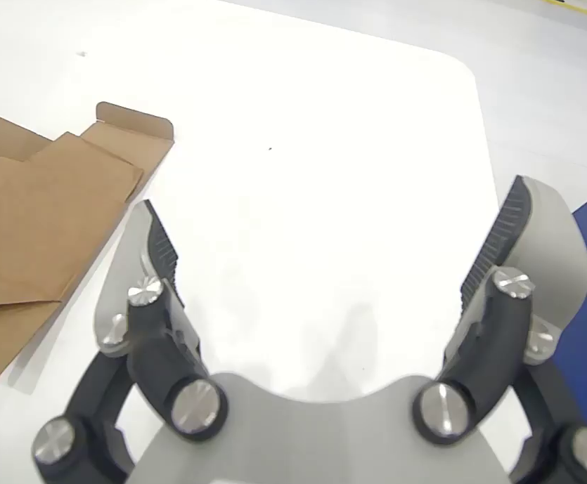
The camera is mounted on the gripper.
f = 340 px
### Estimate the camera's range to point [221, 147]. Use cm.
Approx. 31.6 centimeters

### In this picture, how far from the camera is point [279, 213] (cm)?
Approx. 28.8 centimeters

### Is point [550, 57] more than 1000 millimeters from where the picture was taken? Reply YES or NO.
YES

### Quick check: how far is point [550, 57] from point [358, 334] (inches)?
Approx. 96.0 inches

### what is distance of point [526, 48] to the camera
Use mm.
Approx. 1776 millimeters

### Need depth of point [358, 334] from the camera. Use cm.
Approx. 24.9 centimeters

